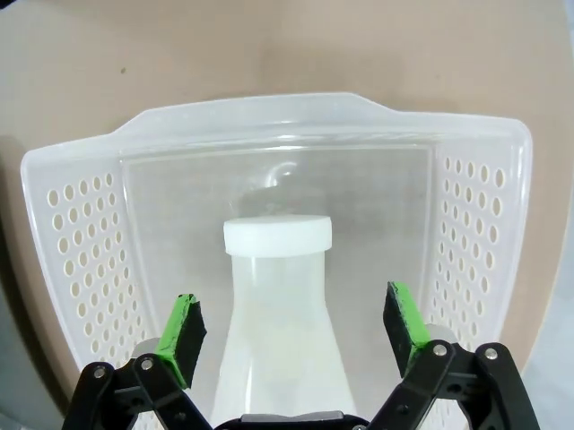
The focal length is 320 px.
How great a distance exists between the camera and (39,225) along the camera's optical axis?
11.9cm

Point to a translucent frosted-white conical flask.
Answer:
[281, 345]

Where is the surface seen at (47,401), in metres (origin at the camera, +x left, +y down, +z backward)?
(0.276, 0.206, -0.259)

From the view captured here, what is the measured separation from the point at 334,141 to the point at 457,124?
0.274ft

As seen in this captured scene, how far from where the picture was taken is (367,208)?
18.6 centimetres

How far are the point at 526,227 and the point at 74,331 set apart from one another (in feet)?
0.936

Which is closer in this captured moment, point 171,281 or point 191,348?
point 191,348

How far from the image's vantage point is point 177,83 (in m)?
0.170

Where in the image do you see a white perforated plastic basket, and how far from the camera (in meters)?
(82, 261), 0.149 meters

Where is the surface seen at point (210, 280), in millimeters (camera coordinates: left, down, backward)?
(49, 37, -203)

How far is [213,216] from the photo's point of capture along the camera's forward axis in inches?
7.50

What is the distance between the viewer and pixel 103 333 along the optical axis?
16.2 centimetres

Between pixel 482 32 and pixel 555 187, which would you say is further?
pixel 555 187

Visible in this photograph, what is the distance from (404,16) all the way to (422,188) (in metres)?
0.103

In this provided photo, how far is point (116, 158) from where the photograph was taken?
0.585 feet

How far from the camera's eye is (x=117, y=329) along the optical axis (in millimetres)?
176

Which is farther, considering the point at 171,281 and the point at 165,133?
the point at 171,281

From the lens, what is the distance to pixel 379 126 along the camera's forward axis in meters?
0.100

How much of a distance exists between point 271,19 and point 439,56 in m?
0.099
